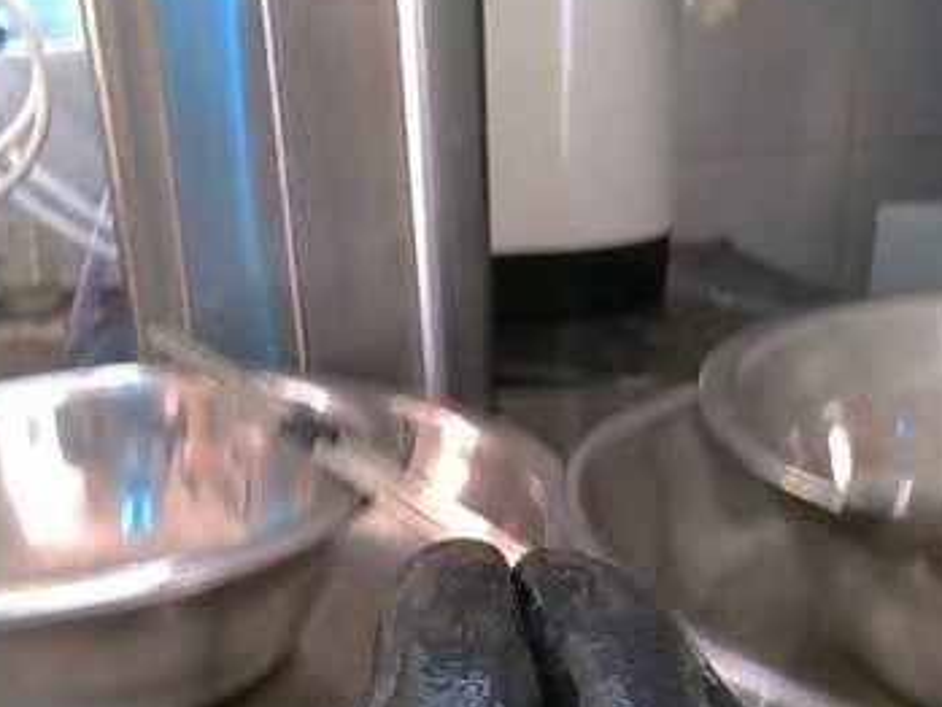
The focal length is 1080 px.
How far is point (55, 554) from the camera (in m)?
0.225
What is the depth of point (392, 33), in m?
0.281
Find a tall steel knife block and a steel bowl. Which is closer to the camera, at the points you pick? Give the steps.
Tall steel knife block: pixel (279, 22), depth ≈ 27.8 cm
Steel bowl: pixel (76, 557), depth ≈ 22.7 cm
Depths: 22.7 < 27.8
Closer: steel bowl
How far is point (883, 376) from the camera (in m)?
0.228
